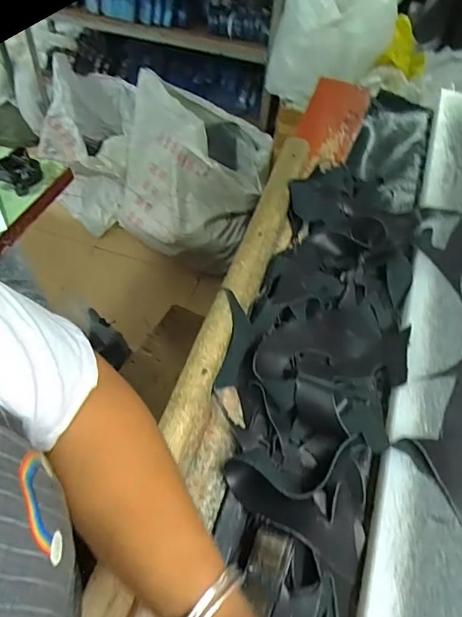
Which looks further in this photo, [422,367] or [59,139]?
[59,139]

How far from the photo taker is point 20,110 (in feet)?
6.397

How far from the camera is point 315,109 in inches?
45.22

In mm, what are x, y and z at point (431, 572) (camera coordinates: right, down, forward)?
(179, 236, 421)

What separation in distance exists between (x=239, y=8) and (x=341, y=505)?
4.620 ft

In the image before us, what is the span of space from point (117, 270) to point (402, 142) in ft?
4.194

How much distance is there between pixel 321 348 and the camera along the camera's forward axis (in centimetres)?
56.2

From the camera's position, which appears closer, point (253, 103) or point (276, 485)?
point (276, 485)

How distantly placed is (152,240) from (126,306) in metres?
0.290

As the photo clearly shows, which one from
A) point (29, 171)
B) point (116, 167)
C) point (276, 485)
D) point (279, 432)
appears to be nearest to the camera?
point (276, 485)

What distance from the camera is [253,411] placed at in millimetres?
519

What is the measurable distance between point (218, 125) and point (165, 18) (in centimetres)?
36.1

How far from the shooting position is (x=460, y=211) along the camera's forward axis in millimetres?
738

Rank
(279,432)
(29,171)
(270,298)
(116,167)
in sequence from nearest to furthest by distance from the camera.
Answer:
(279,432)
(270,298)
(29,171)
(116,167)

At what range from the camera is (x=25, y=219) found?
1.079 m

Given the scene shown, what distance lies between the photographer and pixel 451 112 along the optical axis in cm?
89.4

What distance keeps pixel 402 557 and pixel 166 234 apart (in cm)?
150.0

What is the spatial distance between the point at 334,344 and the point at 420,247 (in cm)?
21.0

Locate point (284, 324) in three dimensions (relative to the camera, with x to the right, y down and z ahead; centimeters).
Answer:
(6.5, 2.0, 57.0)

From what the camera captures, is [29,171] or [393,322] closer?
[393,322]

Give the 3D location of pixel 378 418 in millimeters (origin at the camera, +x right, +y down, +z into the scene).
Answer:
(178, 132, 566)

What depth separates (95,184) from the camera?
5.951 ft

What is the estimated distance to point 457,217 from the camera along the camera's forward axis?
0.720 metres
